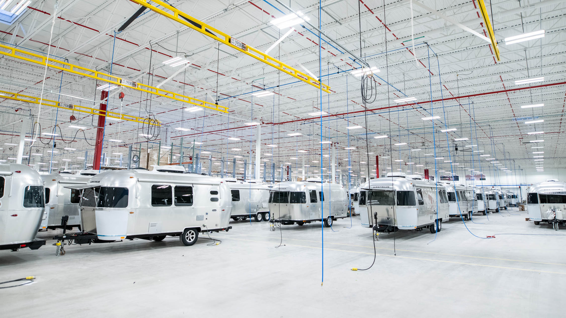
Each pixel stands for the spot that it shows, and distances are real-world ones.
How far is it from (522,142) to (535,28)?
2157 centimetres

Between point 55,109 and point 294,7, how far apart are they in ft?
60.6

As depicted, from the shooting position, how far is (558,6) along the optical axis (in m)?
10.5

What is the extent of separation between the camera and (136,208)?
914 cm

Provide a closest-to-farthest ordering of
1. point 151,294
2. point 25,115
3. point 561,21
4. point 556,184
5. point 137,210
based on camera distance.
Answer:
point 151,294 → point 137,210 → point 561,21 → point 556,184 → point 25,115

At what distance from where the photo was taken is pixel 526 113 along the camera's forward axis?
22.5m

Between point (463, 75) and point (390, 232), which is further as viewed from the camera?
point (463, 75)

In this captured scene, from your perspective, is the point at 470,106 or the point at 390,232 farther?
the point at 470,106

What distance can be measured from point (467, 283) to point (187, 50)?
1381cm

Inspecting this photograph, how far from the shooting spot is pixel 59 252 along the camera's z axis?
8594 millimetres

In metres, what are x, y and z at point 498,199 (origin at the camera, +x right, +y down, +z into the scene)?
(23.23, 4.36, 32.53)

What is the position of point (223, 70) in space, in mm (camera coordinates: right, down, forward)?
(-3269, -4858, 16641)

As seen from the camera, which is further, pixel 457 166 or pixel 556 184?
pixel 457 166

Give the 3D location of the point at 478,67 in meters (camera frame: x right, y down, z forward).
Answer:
(9.85, -4.62, 15.20)

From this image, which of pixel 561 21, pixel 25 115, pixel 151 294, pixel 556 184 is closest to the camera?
pixel 151 294

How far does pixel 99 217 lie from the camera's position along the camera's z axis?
28.7 feet

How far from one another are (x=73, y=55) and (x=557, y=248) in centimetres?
2132

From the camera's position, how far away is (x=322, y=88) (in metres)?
14.9

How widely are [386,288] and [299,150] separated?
87.8 ft

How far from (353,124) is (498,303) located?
22.5m

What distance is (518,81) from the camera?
41.7ft

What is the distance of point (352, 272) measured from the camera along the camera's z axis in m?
6.79

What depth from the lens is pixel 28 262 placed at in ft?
25.5
